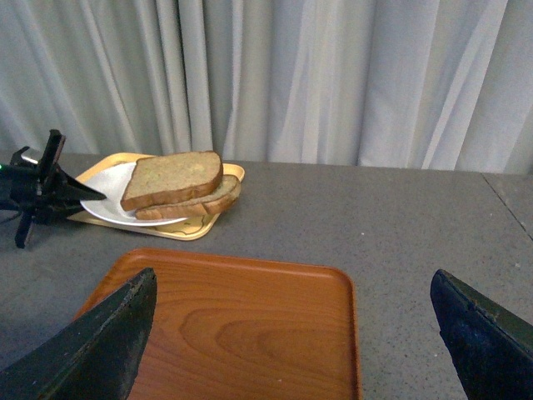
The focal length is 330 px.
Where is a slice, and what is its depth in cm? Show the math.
Location: (180, 177)
Opposite edges: (127, 186), (222, 170)
Size in the image = sqrt((222 - 127)**2 + (186 - 170)**2) = 96 px
True size ~ 14.8 cm
Distance from the camera = focal length * true size / size in the image = 330 * 14.8 / 96 = 50.9 cm
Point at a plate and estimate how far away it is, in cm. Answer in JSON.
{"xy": [110, 182], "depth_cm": 58.0}
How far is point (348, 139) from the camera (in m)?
0.66
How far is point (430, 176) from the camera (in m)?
0.64
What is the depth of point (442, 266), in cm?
43.8
